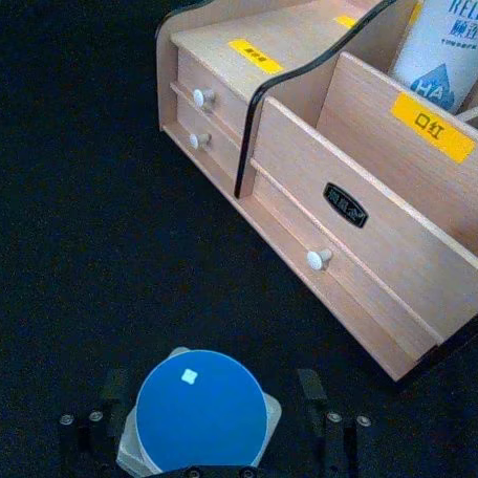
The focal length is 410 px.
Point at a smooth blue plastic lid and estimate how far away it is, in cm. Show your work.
Position in the image: (200, 403)
Edges: (137, 414), (265, 404)
Span in pixels = √((265 − 137)² + (414 − 404)²) = 128 px
True span ≈ 5.1 cm
Distance = focal length × true span ÷ span in pixels = 410 × 5.1 ÷ 128 = 16.3 cm
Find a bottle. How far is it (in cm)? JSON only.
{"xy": [454, 37], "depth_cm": 20.8}
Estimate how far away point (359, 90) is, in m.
0.252
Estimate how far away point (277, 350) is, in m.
0.241
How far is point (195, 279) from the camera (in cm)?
27.0
